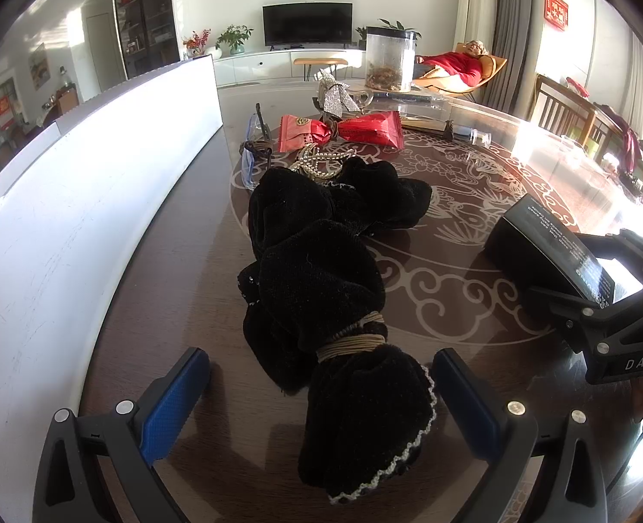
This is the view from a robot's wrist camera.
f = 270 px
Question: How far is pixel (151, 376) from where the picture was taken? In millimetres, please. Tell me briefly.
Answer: In camera coordinates, pixel (151, 376) has a depth of 104 mm.

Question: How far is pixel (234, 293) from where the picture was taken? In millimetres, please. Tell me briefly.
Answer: In camera coordinates, pixel (234, 293) has a depth of 136 mm.

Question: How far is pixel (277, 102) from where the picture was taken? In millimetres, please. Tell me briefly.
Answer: In camera coordinates, pixel (277, 102) has a depth of 352 mm.

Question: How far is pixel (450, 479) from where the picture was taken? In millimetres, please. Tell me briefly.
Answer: In camera coordinates, pixel (450, 479) has a depth of 75 mm.

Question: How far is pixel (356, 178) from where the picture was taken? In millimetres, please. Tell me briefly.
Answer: In camera coordinates, pixel (356, 178) has a depth of 136 mm.

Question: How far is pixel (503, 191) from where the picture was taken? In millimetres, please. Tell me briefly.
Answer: In camera coordinates, pixel (503, 191) has a depth of 209 mm.

